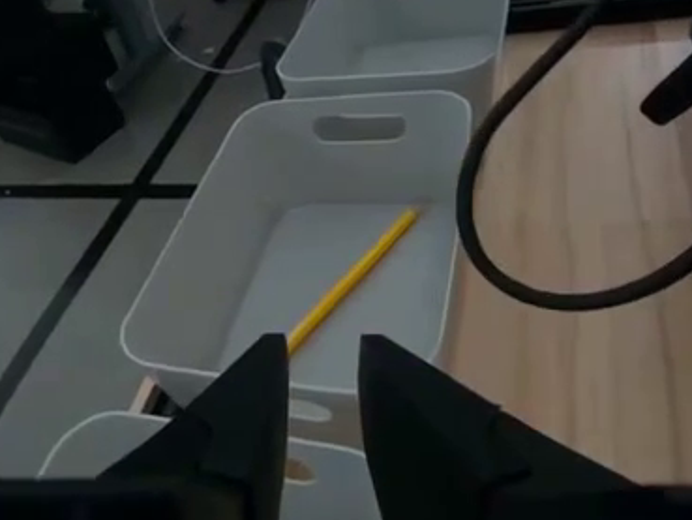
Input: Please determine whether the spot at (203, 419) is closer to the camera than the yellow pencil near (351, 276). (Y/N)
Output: Y.
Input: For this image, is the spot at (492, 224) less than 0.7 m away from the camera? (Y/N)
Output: Y.
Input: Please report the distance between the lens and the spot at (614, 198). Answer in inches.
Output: 14.8
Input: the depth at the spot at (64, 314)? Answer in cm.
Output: 156.8
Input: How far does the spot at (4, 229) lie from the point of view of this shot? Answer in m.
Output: 1.894
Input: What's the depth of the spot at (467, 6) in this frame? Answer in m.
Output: 0.510
